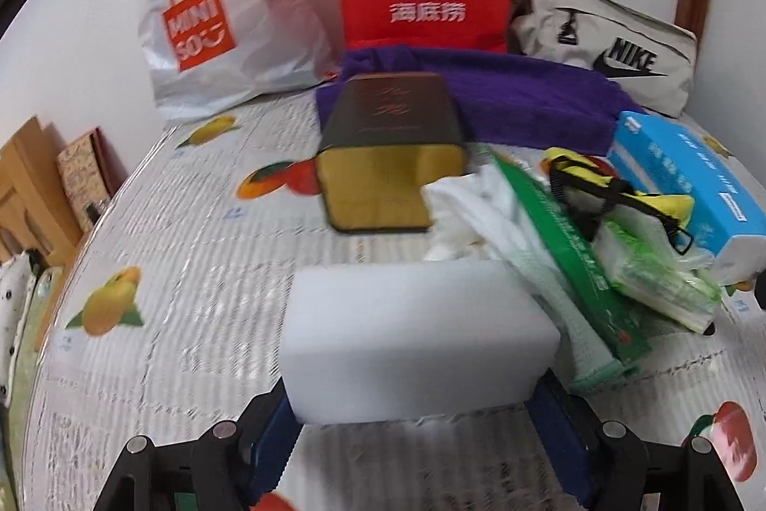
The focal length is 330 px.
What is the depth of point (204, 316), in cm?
16.0
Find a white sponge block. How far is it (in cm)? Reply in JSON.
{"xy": [377, 342], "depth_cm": 8.4}
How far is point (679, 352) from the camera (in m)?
0.144
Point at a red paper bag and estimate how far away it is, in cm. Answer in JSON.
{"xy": [413, 0], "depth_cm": 32.2}
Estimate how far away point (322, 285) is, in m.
0.103
